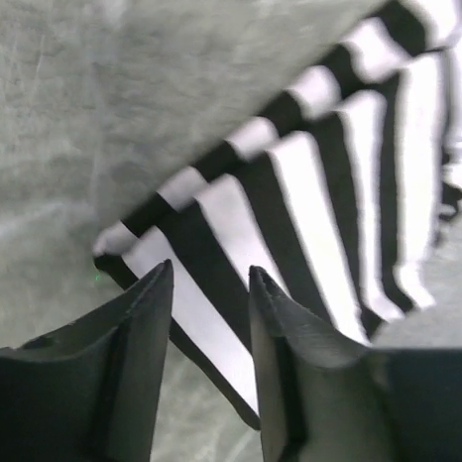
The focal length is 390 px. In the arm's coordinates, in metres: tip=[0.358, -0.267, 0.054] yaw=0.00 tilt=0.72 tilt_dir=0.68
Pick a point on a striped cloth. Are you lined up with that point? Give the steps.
Striped cloth: pixel (333, 191)
Spot straight below the gripper: (181, 247)
Gap right in the image: about 0.083 m
Gap up in the image: about 0.011 m
Image right, in the arm's axes = (cos(yaw), sin(yaw)) = (cos(0.00), sin(0.00)) = (1.000, 0.000)
Image up, in the arm's axes = (-sin(yaw), cos(yaw)) = (0.000, 1.000)
Move = gap right * image right + gap up * image up = 0.083 * (1.000, 0.000) + 0.011 * (0.000, 1.000) = (0.083, 0.011) m
New position = tip + move = (0.358, -0.267) + (0.083, 0.011) = (0.441, -0.256) m
Distance to move = sqrt(0.083^2 + 0.011^2) = 0.084 m
Lined up (within 0.02 m)? 0.084 >= 0.02, so no
